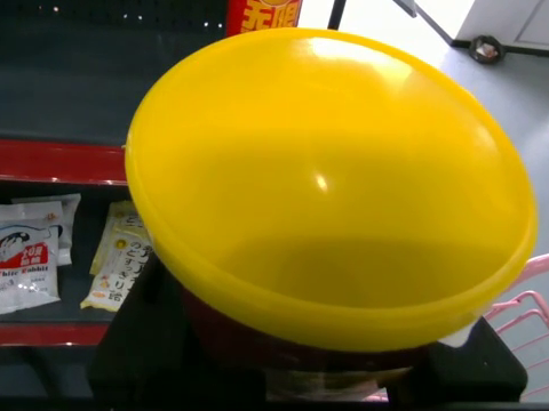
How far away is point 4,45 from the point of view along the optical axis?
464 mm

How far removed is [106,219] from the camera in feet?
2.596

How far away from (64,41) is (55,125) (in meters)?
0.205

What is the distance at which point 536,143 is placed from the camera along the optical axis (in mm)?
2472

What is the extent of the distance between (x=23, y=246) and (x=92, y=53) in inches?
16.41

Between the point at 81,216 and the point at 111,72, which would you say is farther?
the point at 81,216

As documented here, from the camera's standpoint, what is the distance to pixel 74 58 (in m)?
0.466

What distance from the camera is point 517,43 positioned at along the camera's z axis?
3550 mm

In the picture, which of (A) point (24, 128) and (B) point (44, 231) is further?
(B) point (44, 231)

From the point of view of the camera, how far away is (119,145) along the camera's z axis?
36.0 cm

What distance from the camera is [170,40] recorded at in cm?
54.5

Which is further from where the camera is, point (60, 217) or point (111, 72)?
point (60, 217)

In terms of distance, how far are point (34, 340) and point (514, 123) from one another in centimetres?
289.7

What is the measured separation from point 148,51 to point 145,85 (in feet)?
0.304

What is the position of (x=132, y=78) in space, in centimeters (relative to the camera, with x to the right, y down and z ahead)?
(-17.8, -15.8, 45.3)

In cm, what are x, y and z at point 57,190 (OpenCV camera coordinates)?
(-48.0, -3.4, 79.5)

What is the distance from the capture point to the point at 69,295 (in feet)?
2.230
